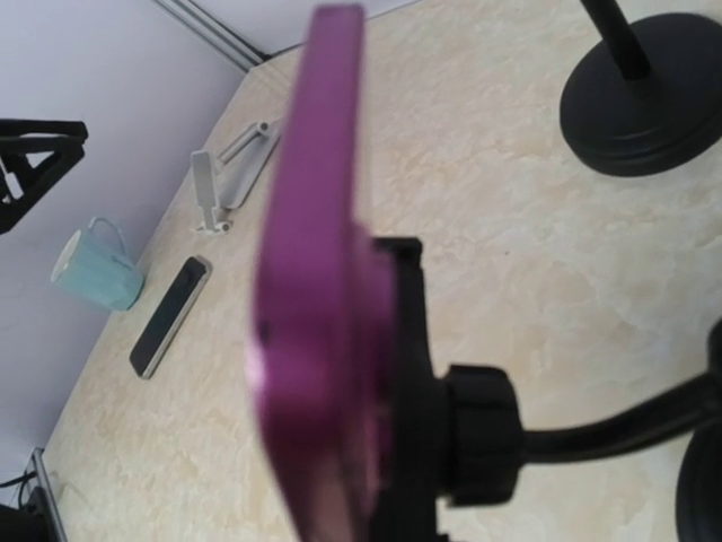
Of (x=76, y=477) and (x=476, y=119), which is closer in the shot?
(x=476, y=119)

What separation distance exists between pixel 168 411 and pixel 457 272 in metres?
0.340

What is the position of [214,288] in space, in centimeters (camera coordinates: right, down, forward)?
(-14.9, 1.8, 60.0)

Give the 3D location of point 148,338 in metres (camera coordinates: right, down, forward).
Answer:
(-0.240, 0.077, 0.643)

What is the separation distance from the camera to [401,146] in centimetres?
47.0

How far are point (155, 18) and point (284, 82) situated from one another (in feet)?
0.981

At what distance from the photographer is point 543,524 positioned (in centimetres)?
23.7

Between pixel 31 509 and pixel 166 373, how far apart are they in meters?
0.338

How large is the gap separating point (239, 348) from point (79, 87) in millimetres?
569

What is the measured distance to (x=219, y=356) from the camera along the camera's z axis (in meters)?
0.521

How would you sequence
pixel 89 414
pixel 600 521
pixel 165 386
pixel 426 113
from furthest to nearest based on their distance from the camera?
pixel 89 414, pixel 165 386, pixel 426 113, pixel 600 521

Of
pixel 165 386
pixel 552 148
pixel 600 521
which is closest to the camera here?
pixel 600 521

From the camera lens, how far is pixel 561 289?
29.1 centimetres

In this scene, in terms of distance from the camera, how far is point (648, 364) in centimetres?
23.8

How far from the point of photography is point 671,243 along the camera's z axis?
256 mm

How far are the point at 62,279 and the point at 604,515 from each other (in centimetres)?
68.5

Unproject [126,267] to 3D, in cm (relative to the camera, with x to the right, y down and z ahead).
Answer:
(-31.3, -0.6, 75.8)

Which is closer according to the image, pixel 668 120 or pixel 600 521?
pixel 600 521

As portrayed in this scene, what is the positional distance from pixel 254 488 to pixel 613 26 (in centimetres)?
36.7

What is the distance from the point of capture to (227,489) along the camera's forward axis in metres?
0.414

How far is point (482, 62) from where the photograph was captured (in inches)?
17.42

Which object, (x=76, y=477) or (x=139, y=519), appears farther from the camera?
(x=76, y=477)

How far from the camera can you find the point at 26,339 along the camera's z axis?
2.631ft
